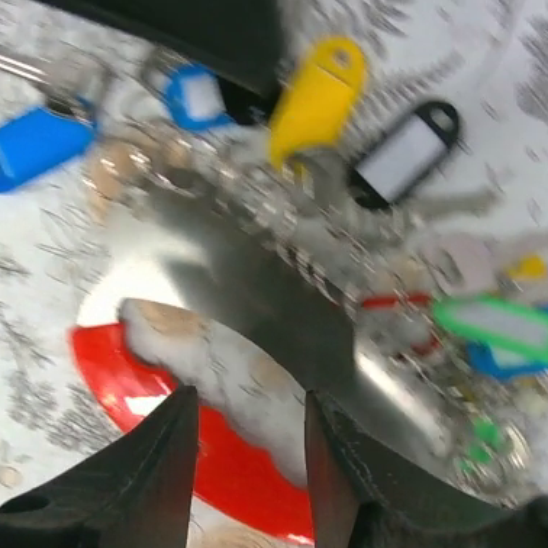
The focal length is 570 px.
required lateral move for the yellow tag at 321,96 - Right.
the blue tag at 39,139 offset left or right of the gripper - Left 73 millimetres.
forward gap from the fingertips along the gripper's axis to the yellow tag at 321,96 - 101 millimetres.
